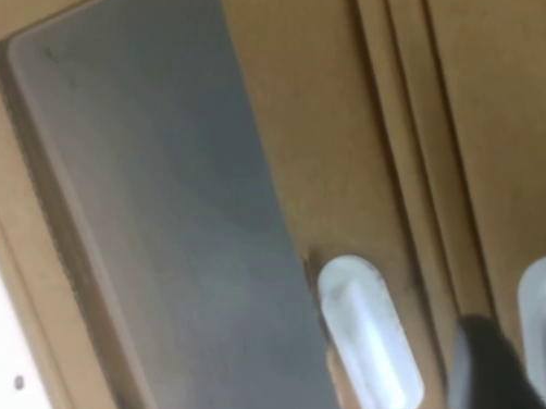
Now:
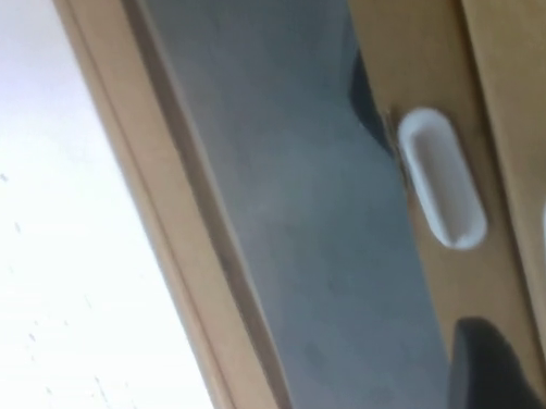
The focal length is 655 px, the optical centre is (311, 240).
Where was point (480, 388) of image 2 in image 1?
on the gripper
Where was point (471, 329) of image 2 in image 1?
on the gripper
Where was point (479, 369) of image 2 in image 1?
on the gripper
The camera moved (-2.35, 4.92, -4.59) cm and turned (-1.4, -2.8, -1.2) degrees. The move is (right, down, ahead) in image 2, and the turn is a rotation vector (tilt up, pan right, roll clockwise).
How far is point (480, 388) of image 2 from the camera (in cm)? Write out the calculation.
Same point in image 1: it moves with the camera, so can't triangulate
Depth by eye ≈ 8.8 cm
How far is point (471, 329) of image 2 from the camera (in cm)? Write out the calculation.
Same point in image 1: it moves with the camera, so can't triangulate
Depth by eye ≈ 10.9 cm
